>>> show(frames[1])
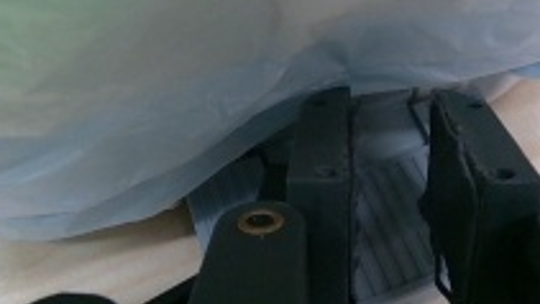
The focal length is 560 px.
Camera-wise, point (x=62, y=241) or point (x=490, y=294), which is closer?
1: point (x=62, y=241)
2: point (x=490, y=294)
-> 2: point (x=490, y=294)
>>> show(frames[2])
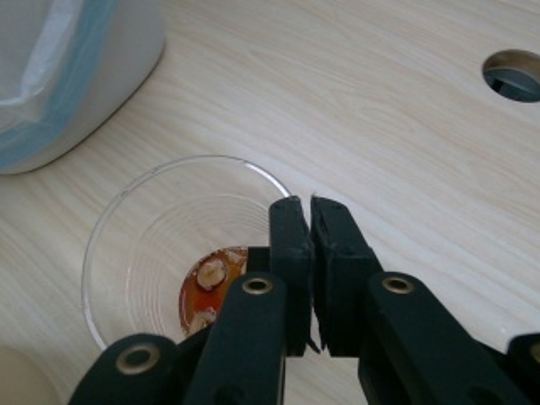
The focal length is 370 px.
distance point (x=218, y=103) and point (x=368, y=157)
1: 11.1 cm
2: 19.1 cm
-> 1: 11.1 cm
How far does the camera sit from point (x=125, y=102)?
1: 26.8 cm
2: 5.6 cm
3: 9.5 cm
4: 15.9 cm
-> 1: 26.8 cm
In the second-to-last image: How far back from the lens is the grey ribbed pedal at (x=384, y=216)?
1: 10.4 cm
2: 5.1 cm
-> 1: 10.4 cm
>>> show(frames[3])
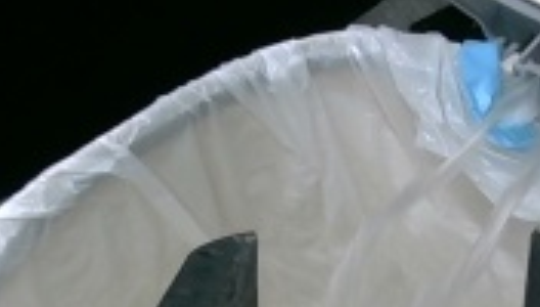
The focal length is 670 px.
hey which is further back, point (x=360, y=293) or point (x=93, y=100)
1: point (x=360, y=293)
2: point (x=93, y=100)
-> 2: point (x=93, y=100)
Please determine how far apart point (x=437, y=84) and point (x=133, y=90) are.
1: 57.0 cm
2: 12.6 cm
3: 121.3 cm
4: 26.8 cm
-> 3: 121.3 cm
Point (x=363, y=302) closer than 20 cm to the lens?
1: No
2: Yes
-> 1: No
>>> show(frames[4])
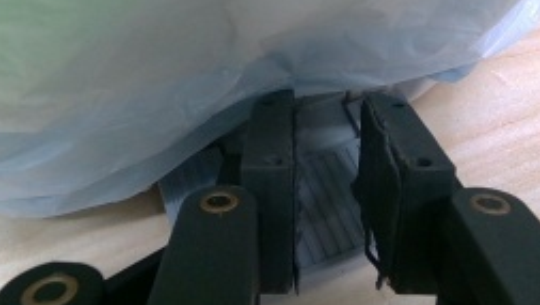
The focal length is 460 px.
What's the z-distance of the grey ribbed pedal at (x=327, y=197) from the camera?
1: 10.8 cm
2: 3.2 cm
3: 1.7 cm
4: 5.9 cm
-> 1: 10.8 cm
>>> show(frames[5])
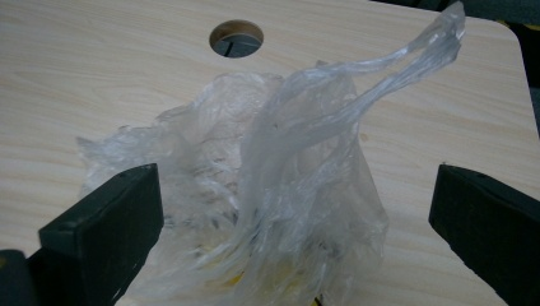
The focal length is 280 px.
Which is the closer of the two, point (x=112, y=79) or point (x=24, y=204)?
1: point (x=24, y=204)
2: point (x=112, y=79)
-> 1: point (x=24, y=204)
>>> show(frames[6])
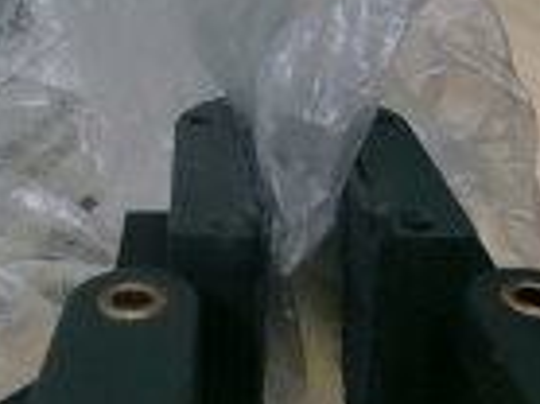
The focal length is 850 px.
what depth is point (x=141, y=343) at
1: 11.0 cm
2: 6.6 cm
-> 2: 6.6 cm
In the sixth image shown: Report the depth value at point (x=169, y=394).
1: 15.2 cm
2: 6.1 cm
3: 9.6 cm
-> 2: 6.1 cm
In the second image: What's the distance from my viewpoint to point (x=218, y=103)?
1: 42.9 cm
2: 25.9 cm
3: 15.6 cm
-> 2: 25.9 cm
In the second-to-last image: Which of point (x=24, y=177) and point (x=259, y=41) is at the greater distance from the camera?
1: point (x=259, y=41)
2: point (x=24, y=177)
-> 1: point (x=259, y=41)
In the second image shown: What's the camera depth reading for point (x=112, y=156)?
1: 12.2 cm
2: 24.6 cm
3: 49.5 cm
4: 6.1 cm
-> 2: 24.6 cm
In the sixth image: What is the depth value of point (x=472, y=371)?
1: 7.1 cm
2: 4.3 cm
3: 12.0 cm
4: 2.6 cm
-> 1: 7.1 cm
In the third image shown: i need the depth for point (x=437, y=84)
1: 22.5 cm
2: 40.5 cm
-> 1: 22.5 cm
